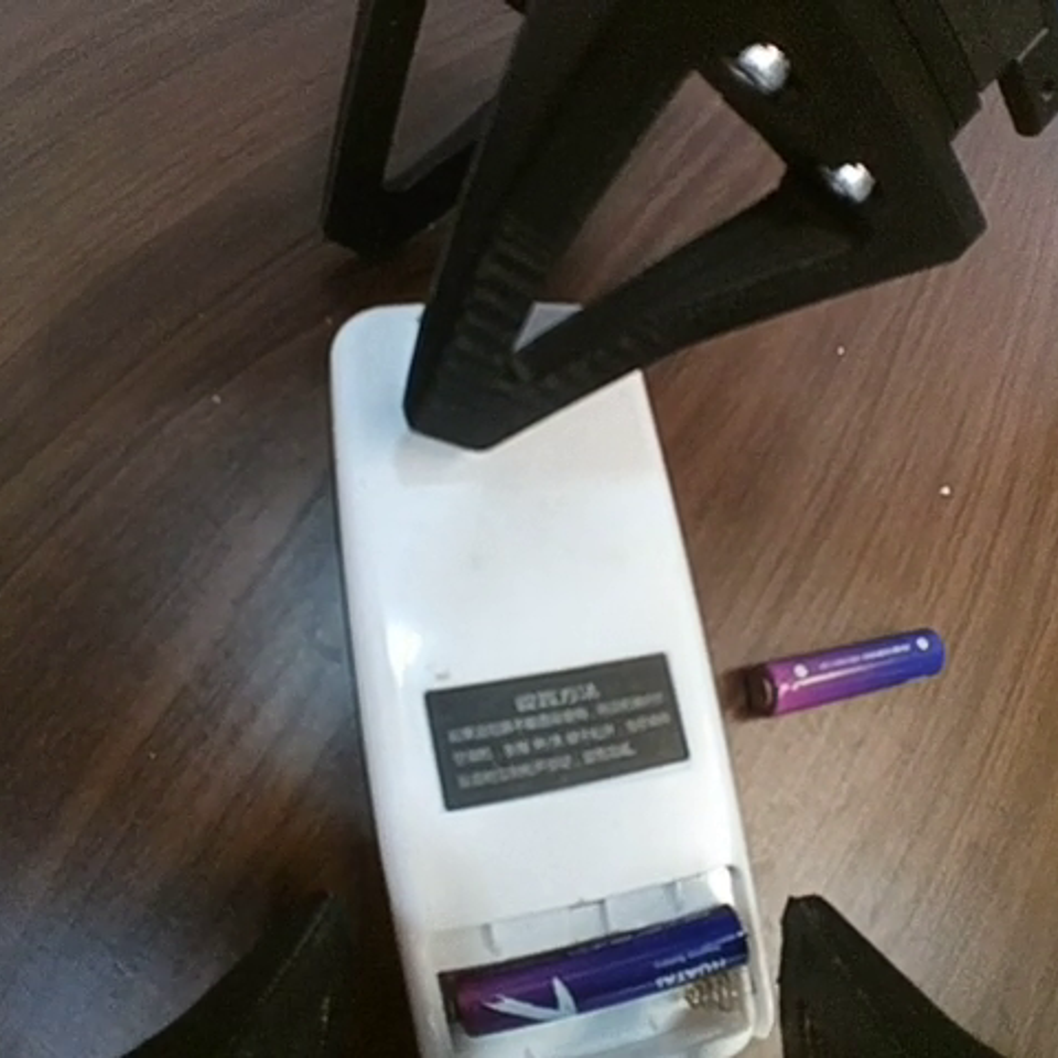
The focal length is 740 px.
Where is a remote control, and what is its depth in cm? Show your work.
Location: (521, 640)
Endpoints: (360, 718), (709, 653)
Size in pixels = sqrt((709 - 360)**2 + (718 - 653)**2) = 355 px
Actual size ~ 5.3 cm
Distance = focal length * actual size / size in pixels = 740 * 5.3 / 355 = 11.0 cm
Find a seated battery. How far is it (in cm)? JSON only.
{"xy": [596, 975], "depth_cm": 9.3}
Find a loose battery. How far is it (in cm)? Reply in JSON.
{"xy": [847, 673], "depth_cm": 12.9}
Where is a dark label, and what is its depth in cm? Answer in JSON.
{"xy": [558, 728], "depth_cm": 10.3}
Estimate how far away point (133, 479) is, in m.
0.114
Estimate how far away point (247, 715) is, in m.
0.108
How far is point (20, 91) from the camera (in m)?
0.133
